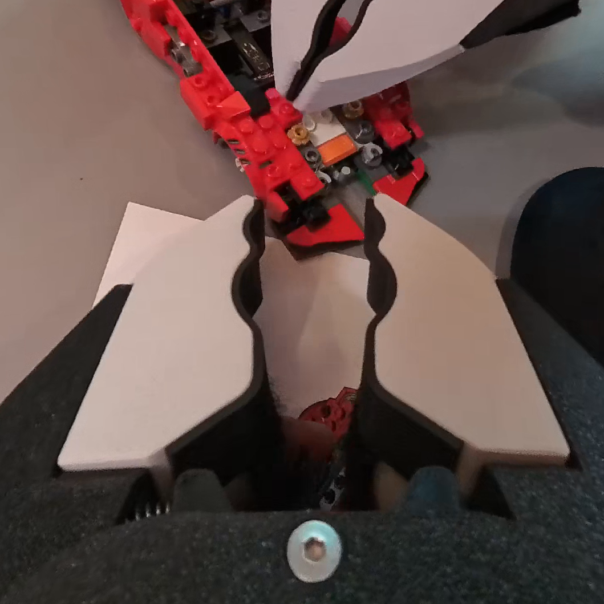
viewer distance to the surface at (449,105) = 18.7 cm
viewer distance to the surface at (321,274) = 15.9 cm
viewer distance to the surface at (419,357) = 7.9 cm
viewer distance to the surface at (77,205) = 14.7 cm
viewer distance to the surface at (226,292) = 9.3 cm
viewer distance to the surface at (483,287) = 9.1 cm
